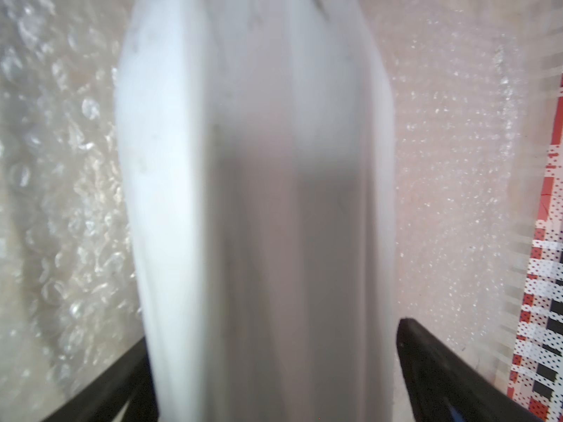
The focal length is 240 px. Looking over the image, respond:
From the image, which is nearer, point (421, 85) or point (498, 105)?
point (421, 85)

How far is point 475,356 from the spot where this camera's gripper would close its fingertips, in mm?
350

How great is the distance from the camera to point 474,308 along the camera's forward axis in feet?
0.925

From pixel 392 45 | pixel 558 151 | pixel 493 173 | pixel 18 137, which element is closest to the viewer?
pixel 18 137

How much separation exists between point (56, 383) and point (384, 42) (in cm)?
23.7

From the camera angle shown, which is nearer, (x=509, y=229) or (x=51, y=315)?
(x=51, y=315)

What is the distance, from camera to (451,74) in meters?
0.192

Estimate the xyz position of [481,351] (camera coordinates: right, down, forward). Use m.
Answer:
(0.266, 0.174, 0.314)

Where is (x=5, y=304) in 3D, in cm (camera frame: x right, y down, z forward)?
(-9.9, 3.1, 8.5)

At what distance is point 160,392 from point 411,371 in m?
0.089

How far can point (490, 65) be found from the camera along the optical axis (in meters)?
0.221

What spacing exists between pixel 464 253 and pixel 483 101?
0.466 ft

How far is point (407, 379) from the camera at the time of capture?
0.090m

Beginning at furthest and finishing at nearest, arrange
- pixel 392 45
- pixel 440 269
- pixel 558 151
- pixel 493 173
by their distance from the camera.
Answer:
pixel 558 151 > pixel 493 173 > pixel 440 269 > pixel 392 45

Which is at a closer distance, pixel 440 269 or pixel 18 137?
pixel 18 137

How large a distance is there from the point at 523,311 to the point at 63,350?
23.94 inches

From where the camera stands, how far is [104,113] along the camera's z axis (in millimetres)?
90

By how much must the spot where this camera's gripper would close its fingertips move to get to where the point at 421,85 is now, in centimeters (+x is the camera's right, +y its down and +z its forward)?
(10.4, -13.7, 8.0)

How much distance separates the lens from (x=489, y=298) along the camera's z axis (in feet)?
0.987

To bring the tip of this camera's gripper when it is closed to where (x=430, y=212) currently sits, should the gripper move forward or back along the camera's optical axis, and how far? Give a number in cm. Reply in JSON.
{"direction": "forward", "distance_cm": 11.0}

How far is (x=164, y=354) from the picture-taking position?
8.9 centimetres

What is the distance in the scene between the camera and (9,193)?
0.081 m

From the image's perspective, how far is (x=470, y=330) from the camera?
28.5 centimetres

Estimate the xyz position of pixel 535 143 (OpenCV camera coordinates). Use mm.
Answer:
(334, -82, 306)

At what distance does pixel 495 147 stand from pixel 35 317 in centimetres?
37.3

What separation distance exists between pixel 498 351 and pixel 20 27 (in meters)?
0.551

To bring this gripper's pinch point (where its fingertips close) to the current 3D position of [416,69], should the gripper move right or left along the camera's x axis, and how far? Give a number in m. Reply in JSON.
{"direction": "right", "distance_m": 0.097}
